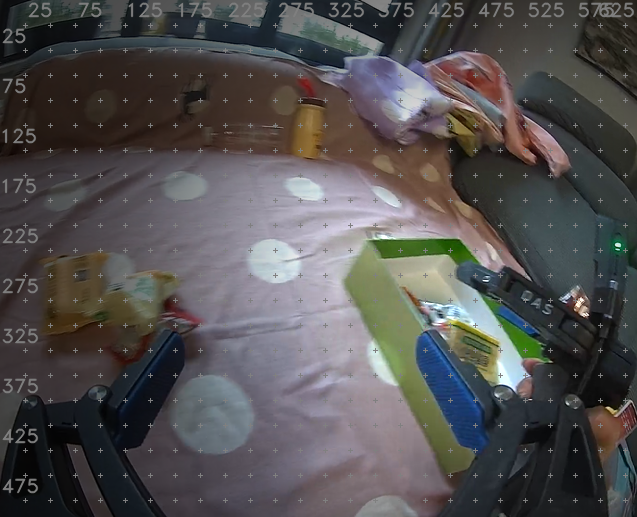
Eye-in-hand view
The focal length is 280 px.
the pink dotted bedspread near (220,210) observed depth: 36.8 cm
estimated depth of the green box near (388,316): 28.0 cm
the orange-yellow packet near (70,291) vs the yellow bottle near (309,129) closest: The orange-yellow packet
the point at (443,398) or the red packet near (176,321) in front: The point at (443,398)
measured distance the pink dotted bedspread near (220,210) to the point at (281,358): 22.1 cm
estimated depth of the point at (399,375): 26.9 cm
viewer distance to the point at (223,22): 83.7 cm
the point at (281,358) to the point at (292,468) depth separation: 7.4 cm
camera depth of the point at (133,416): 6.1 cm
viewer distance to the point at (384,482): 18.8 cm
